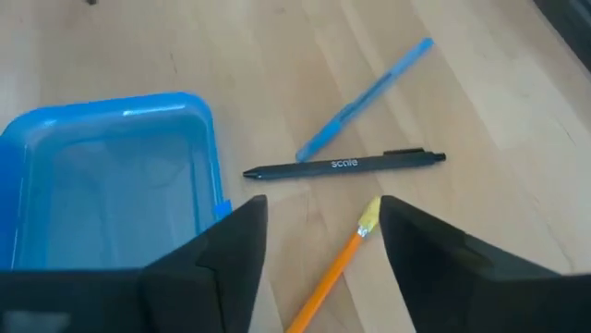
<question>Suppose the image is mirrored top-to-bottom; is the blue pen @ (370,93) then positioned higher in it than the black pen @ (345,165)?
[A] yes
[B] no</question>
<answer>B</answer>
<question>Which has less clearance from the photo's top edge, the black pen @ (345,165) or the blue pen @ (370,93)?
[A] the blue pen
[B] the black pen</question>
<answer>A</answer>
